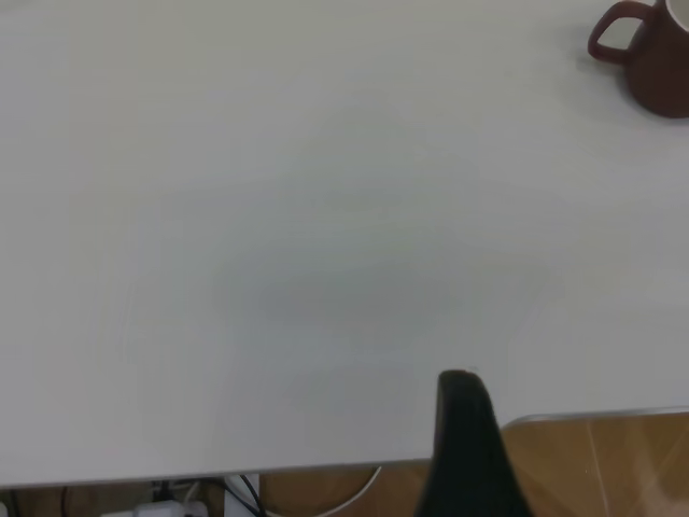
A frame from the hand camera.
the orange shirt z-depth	no orange shirt in view
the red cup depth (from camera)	20.1 in
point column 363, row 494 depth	51.2 in
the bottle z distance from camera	bottle not visible
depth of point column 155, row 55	22.9 in
